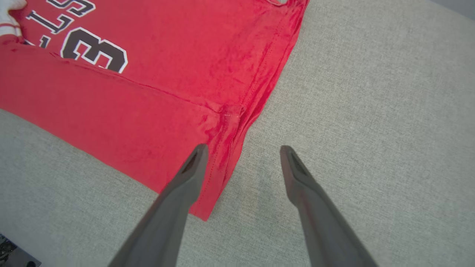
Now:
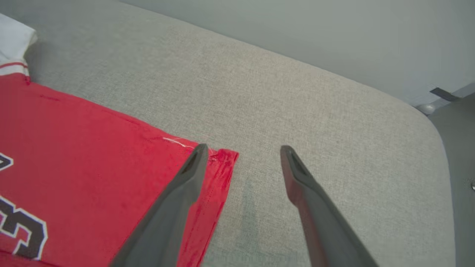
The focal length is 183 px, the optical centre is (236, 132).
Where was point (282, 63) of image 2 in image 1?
out of view
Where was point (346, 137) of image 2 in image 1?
[427, 54]
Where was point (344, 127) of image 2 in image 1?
[426, 43]
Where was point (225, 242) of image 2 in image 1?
[287, 145]
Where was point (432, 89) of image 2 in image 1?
out of view
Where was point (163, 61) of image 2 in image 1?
out of view
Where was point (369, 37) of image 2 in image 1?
out of view
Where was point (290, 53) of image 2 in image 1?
out of view
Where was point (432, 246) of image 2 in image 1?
out of view
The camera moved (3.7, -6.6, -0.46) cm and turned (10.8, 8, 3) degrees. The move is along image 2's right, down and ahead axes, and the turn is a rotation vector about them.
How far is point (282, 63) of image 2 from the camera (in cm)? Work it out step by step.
Same point in image 1: out of view, so can't triangulate
Estimated depth: about 29.3 cm
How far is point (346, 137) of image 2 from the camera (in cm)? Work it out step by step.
Same point in image 1: (427, 54)
Lens distortion: too large to triangulate
Estimated depth: about 24.6 cm
